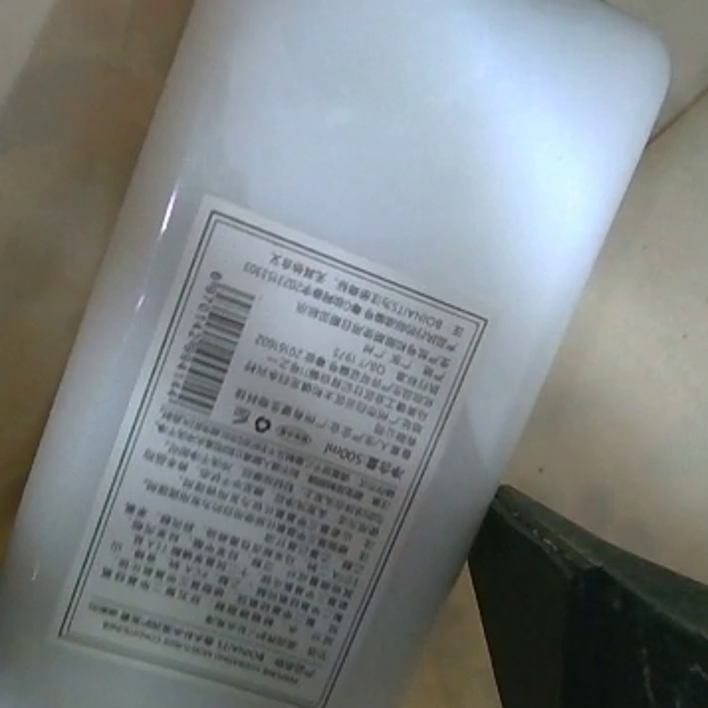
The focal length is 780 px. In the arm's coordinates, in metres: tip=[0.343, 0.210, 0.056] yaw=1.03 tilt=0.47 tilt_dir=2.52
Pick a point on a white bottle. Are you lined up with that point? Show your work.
White bottle: at (401, 131)
Going straight down, the gripper lands at: (229, 497)
Gap right in the picture ≈ 0.026 m
Gap up in the picture ≈ 0.067 m
Picture right, in the arm's axes = (cos(yaw), sin(yaw)) = (cos(1.03), sin(1.03)) = (0.515, 0.857)
Picture up, in the arm's axes = (-sin(yaw), cos(yaw)) = (-0.857, 0.515)
Move = gap right × picture right + gap up × picture up = 0.026 × (0.515, 0.857) + 0.067 × (-0.857, 0.515) = (-0.044, 0.057) m
New position = tip + move = (0.343, 0.210) + (-0.044, 0.057) = (0.299, 0.267) m
Distance to move = √((-0.044)² + 0.057²) = 0.072 m
Lined up (within 0.02 m)? 0.072 ≥ 0.02, so no
